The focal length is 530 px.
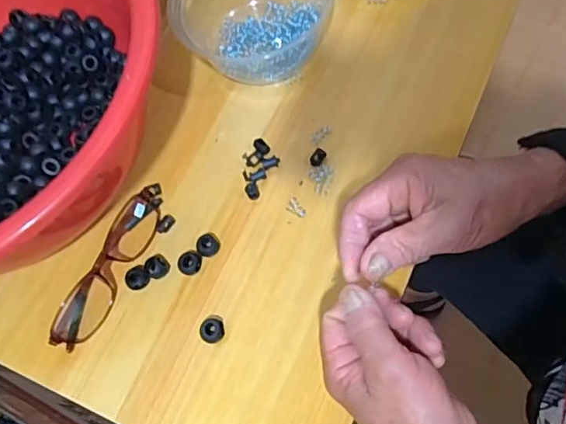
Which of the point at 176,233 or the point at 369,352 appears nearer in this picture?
the point at 369,352

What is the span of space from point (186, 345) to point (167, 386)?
3.1 centimetres

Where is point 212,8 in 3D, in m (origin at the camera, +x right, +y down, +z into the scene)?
(-0.066, -0.193, 0.528)

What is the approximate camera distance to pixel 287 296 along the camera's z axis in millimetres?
395

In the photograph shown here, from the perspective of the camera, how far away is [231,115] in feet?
1.546

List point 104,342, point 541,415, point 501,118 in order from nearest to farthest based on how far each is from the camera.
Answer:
point 541,415
point 104,342
point 501,118

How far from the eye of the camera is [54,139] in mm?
477

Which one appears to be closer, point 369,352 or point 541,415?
point 369,352

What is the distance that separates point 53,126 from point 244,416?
306mm

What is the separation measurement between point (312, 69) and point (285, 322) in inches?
9.19

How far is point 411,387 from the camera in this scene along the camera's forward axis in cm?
27.6

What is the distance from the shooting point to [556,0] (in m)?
1.063

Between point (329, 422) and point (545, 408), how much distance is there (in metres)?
0.143

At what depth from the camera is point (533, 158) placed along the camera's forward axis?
1.006 ft

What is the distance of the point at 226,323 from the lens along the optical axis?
1.289 feet

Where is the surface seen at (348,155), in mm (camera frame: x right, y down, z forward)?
(54, -45, 434)

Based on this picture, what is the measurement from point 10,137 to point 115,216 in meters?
0.111

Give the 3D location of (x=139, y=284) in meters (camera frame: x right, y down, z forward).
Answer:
(-0.110, 0.056, 0.414)

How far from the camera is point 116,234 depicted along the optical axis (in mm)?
439

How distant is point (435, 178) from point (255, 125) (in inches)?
8.01

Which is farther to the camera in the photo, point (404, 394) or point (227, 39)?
point (227, 39)

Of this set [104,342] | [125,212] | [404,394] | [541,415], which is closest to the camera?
[404,394]

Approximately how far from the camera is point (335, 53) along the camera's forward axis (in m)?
0.488
